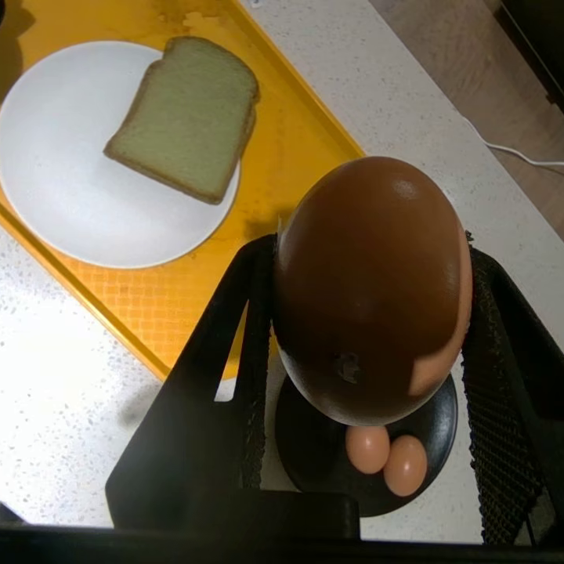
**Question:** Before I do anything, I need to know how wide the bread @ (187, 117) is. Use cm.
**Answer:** Around 9.9 centimeters, I'd say.

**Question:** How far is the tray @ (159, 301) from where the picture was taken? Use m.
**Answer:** Approximately 0.456 meters.

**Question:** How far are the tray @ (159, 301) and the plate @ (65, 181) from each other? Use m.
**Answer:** About 0.129 meters apart.

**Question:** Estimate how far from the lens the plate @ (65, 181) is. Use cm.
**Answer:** Around 43.6 centimeters.

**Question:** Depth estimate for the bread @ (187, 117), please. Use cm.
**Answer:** Maybe 43.6 centimeters.

